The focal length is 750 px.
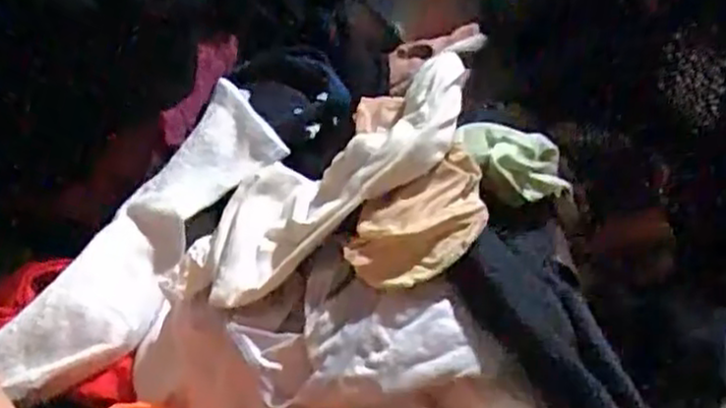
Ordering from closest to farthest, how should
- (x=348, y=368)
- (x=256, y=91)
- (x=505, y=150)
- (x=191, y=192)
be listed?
1. (x=348, y=368)
2. (x=505, y=150)
3. (x=191, y=192)
4. (x=256, y=91)

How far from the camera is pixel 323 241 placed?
33.7cm

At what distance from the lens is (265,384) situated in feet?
1.078

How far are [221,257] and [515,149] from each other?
0.145 m

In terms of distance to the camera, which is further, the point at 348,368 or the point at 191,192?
the point at 191,192

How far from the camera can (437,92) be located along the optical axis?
1.093ft

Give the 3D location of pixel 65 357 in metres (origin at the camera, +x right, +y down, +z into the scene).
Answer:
(-0.145, 0.075, 0.361)

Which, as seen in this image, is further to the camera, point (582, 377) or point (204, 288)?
point (204, 288)

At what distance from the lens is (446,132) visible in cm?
32.8

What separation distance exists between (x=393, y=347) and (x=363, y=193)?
6.7 centimetres

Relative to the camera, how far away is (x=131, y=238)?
1.266 ft

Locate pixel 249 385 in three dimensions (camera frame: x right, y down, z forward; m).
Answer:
(-0.058, 0.092, 0.379)

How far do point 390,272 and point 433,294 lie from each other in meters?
0.021

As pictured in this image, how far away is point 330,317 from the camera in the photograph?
0.322m

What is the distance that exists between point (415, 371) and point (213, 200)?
14.1cm

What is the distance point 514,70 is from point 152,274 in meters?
0.266

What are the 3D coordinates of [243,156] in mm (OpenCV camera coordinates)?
(-65, -26, 402)

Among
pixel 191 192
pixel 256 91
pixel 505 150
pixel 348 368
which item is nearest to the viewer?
pixel 348 368

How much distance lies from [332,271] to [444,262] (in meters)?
0.051

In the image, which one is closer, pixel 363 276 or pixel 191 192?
pixel 363 276

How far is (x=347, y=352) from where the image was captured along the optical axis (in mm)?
318

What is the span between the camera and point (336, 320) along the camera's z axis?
32.1 centimetres

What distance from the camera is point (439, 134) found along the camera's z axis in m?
0.327
